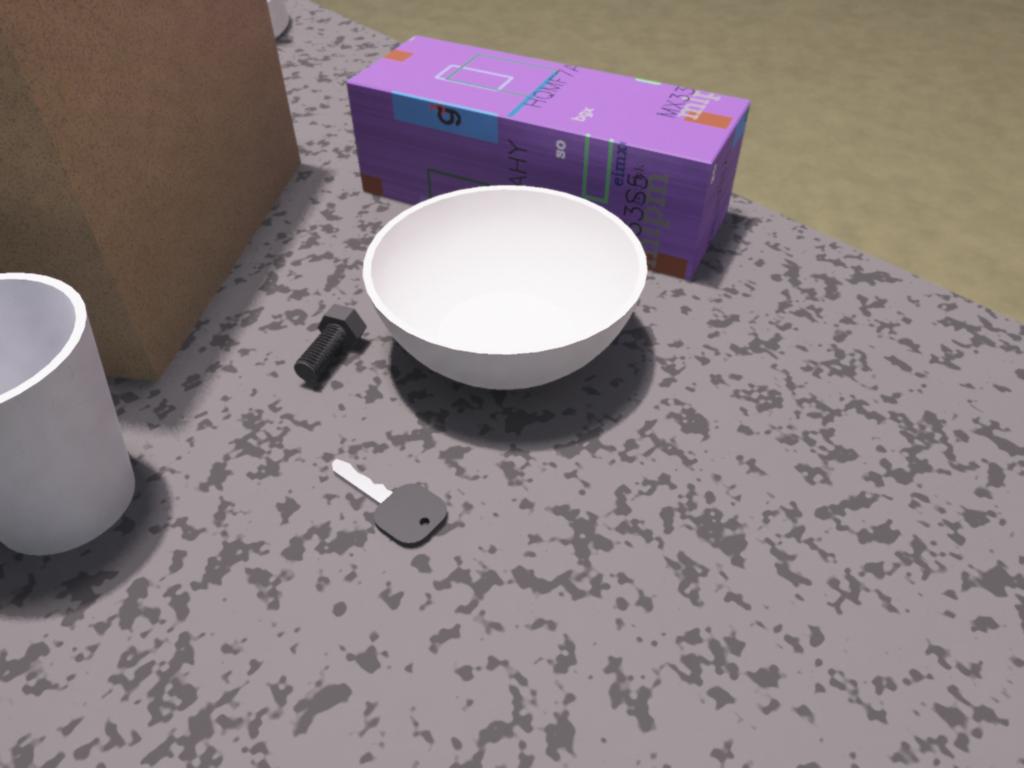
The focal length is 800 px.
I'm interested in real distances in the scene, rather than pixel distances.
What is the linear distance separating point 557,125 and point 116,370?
0.238 meters

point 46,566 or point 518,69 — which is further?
point 518,69

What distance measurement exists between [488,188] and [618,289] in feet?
0.273

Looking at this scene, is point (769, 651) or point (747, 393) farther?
point (747, 393)

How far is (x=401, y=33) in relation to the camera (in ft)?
7.926

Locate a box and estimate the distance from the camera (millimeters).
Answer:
[551,140], 397 millimeters

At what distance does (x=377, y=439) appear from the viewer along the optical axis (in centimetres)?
33.7

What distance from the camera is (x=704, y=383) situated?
0.360m

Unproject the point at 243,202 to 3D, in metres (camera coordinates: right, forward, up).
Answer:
(-0.145, 0.431, 0.098)

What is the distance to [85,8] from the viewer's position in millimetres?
291

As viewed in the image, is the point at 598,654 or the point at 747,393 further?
the point at 747,393

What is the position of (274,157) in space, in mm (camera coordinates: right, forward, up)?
(-139, 464, 132)

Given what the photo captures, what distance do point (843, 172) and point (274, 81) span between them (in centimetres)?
165.2

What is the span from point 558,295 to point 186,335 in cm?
18.1

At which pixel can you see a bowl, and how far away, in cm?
[505,283], 40.1 cm

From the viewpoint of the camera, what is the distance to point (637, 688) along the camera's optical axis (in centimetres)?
25.9

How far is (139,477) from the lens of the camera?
12.72 inches

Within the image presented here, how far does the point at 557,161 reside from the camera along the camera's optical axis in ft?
1.324

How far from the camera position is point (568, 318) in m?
0.385
